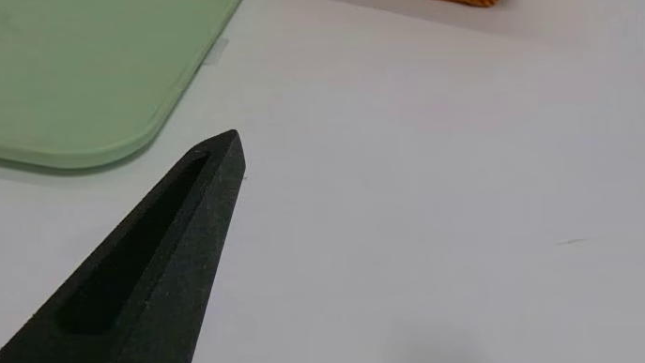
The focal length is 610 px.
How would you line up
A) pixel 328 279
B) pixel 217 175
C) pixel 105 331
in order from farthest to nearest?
pixel 328 279 → pixel 217 175 → pixel 105 331

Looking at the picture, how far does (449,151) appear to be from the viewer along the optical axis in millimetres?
314

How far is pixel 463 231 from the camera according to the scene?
270 mm

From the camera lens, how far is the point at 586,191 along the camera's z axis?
301mm

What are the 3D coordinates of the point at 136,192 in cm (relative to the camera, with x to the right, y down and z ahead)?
(-7.5, 0.5, 26.8)

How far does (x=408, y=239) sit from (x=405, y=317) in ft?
0.135

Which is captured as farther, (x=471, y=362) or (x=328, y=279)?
(x=328, y=279)

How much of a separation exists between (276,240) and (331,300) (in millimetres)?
37

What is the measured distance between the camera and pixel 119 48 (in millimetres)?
346

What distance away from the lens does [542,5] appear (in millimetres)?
480

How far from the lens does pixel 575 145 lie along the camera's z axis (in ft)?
1.088

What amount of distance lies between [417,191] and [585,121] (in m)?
0.140

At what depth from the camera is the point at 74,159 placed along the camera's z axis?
10.57 inches

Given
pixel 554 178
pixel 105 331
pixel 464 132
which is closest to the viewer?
pixel 105 331

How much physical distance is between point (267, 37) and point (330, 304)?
20.0cm

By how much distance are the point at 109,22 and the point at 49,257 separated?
0.172 meters

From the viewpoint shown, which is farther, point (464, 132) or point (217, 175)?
point (464, 132)

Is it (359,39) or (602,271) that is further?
(359,39)

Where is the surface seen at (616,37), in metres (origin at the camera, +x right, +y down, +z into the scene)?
(0.233, -0.116, 0.453)

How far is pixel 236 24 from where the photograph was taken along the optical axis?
0.385 metres

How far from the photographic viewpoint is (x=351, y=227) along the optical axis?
265 mm

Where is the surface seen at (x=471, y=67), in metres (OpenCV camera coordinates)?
(0.097, -0.074, 0.384)

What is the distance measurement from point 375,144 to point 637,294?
0.144 meters
